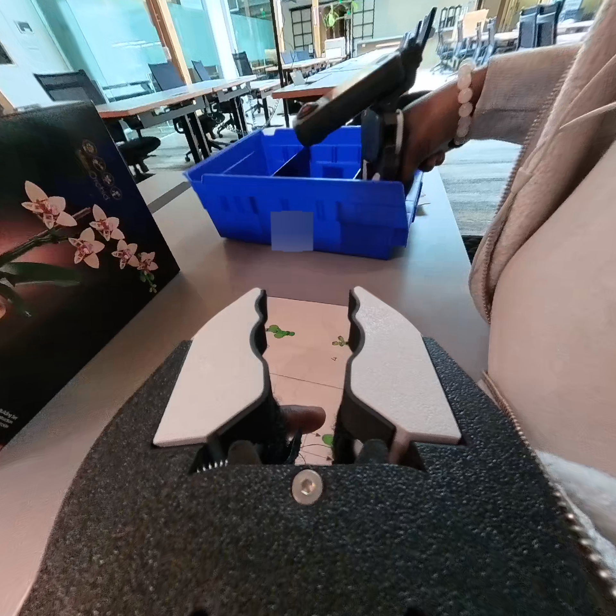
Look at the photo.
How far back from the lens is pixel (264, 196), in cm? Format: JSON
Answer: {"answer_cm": 32}
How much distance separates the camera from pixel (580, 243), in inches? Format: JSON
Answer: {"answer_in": 5}
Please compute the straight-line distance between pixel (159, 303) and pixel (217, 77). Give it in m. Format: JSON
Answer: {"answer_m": 6.56}
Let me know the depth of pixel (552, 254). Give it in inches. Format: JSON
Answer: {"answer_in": 6}
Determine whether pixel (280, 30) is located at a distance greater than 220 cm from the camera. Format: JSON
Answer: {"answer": true}
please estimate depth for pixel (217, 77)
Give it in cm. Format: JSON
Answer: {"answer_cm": 493}
